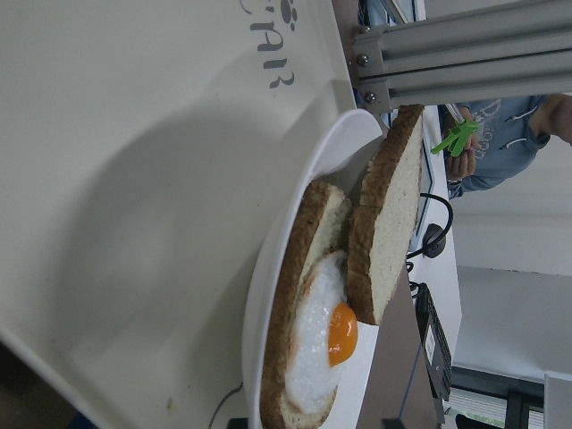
Question: camera to point <13, 409> distance pls
Answer: 0.131 m

Question: Which lies at a shorter distance from the camera: point <41, 111> or point <372, 316>?
Answer: Point <41, 111>

Question: How far is point <231, 297> from me, looking through this camera?
Answer: 0.220 m

Question: Looking at this photo, is point <235, 399> or point <27, 308> farther from where the picture was taken?
Answer: Point <235, 399>

Question: How far from the camera would you say point <54, 193> is?
Answer: 0.138 m

Question: What distance is there between point <13, 409> and point <41, 111>?
Answer: 0.096 m

